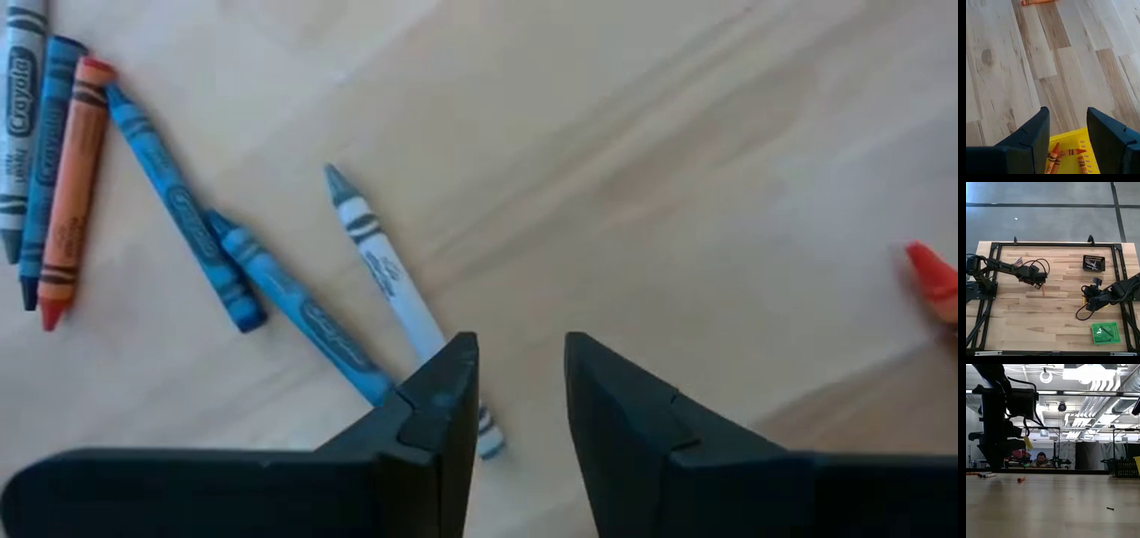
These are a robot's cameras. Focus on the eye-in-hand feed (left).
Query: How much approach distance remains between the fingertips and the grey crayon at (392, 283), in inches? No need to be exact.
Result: 1 inch
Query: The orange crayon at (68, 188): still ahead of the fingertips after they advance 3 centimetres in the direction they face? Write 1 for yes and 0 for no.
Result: 1
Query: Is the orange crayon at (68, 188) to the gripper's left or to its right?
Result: left
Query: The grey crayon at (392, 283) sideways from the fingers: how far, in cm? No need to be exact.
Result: 3 centimetres to the left
